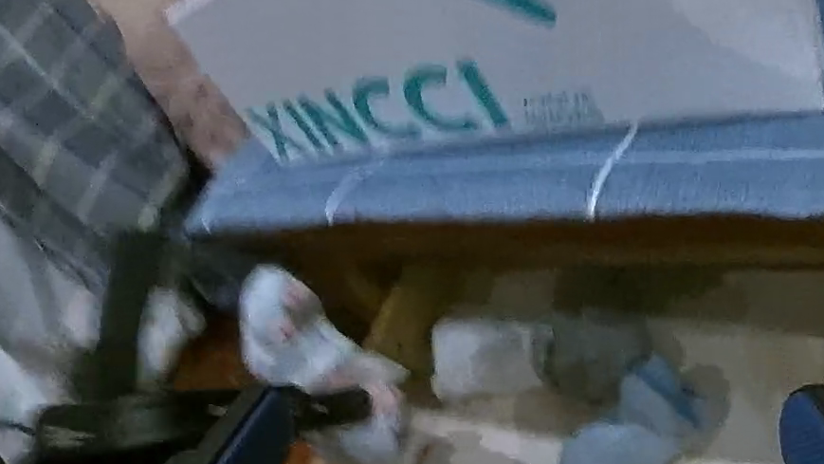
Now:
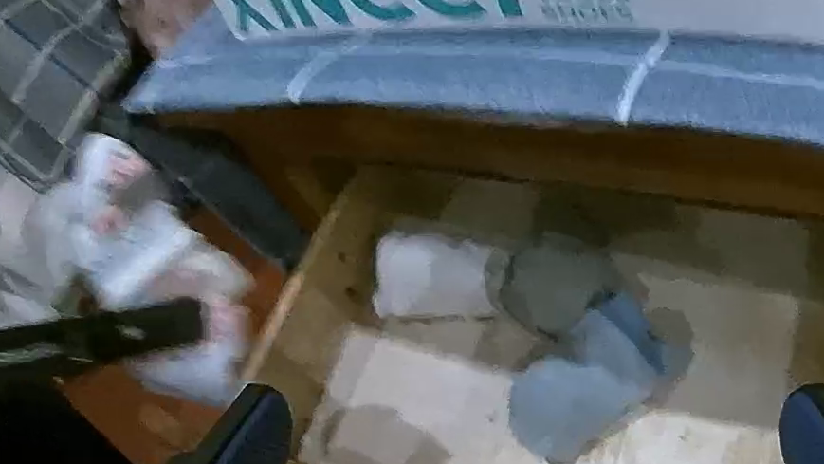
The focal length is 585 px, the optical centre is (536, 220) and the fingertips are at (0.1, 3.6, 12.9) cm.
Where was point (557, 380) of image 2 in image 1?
[602, 440]
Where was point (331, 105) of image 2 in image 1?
[359, 223]
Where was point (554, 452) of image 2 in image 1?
out of view
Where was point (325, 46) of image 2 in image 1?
[352, 166]
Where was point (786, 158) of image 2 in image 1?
[743, 225]
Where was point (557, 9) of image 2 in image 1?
[538, 116]
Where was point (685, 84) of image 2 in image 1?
[643, 174]
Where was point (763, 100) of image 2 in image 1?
[710, 178]
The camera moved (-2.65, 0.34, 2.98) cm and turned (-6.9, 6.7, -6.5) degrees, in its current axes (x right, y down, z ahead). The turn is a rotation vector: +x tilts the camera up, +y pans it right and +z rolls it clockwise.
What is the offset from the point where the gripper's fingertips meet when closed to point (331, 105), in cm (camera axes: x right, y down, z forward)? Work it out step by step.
Same point in image 1: (359, 223)
Lens distortion: too large to triangulate
Depth: about 20.5 cm
Right of the camera: about -7.6 cm
Down from the camera: about -4.3 cm
Offset = (right, down, depth) - fingertips = (-7.6, -4.3, 20.5) - (0.1, 3.6, 12.9) = (-7.7, -7.9, 7.6) cm
If I closed now, would that point be between the fingertips? no
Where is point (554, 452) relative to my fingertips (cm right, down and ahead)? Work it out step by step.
Same point in image 1: out of view, so can't triangulate
Depth: about 32.0 cm
Right of the camera: about 1.0 cm
Down from the camera: about 13.4 cm
Offset = (right, down, depth) - fingertips = (1.0, 13.4, 32.0) - (0.1, 3.6, 12.9) = (0.9, 9.8, 19.1) cm
If I closed now, would that point be between the fingertips? no
